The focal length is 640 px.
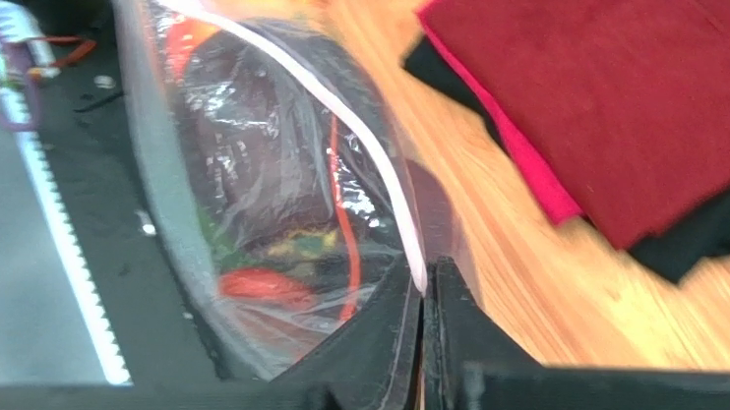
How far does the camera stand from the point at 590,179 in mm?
441

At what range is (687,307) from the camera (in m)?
0.433

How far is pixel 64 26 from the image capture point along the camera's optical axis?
1.828ft

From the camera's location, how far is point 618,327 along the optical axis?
0.435 m

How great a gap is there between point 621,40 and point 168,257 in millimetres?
387

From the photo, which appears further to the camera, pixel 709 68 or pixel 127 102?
pixel 127 102

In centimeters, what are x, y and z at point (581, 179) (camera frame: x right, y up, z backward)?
(15.7, 1.8, -44.3)

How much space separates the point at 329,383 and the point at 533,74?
1.420ft

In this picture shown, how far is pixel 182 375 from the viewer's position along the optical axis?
1.509ft

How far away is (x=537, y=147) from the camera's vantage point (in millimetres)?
463

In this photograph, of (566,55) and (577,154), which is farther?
(566,55)

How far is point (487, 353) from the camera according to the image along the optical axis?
0.086m

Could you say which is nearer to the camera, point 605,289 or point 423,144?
point 605,289

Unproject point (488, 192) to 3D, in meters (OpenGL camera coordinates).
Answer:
(0.097, 0.010, -0.487)

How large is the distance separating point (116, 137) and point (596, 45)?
0.397 m

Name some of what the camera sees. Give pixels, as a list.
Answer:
- bag (245, 165)

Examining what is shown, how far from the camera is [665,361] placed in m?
0.422

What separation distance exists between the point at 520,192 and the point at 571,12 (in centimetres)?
15.5
